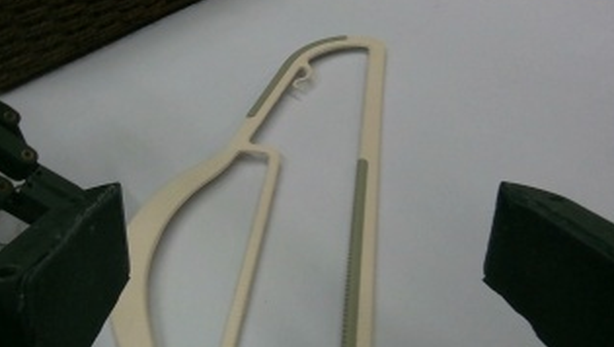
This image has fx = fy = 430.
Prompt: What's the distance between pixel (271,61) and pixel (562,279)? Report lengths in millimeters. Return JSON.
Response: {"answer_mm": 286}

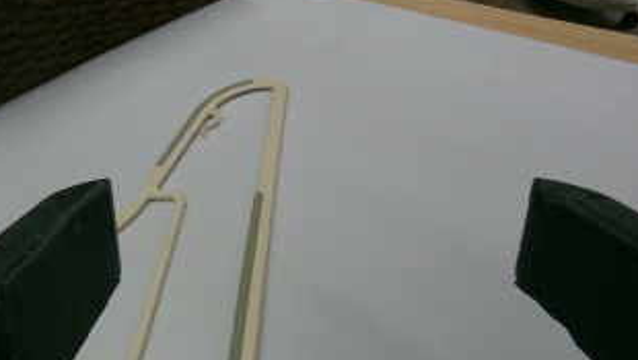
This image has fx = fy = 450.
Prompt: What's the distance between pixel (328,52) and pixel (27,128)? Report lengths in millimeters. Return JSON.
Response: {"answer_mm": 269}

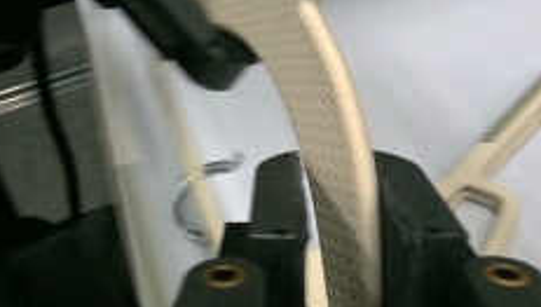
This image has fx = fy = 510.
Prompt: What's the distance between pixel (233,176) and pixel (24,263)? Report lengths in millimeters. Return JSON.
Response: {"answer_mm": 198}

